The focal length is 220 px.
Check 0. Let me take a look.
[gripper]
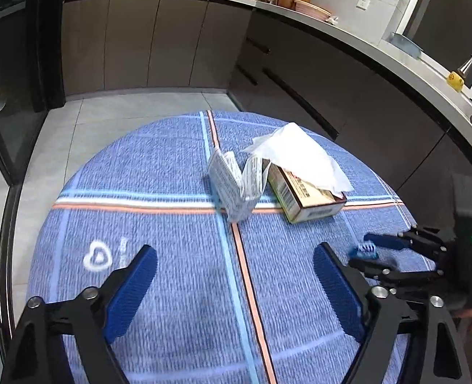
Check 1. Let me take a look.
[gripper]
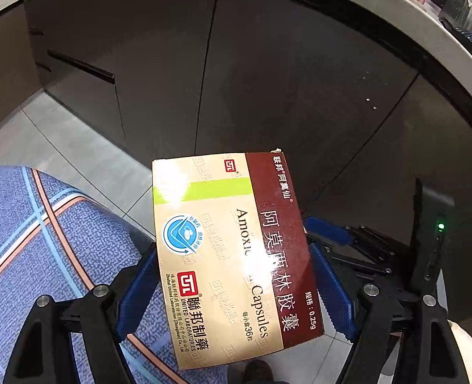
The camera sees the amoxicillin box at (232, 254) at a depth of 94 mm.
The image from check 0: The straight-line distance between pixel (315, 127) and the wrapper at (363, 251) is 830 mm.
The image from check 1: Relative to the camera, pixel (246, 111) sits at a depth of 422 mm.
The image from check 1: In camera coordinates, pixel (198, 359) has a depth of 79 mm.
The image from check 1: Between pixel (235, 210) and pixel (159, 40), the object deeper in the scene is pixel (159, 40).
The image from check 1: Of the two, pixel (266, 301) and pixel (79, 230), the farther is pixel (79, 230).
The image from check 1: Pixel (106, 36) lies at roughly 430 mm from the camera.
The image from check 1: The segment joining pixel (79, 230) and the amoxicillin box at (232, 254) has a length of 148 mm.
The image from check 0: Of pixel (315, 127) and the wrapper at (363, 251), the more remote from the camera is pixel (315, 127).
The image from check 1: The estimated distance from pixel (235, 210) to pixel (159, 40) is 469 mm.
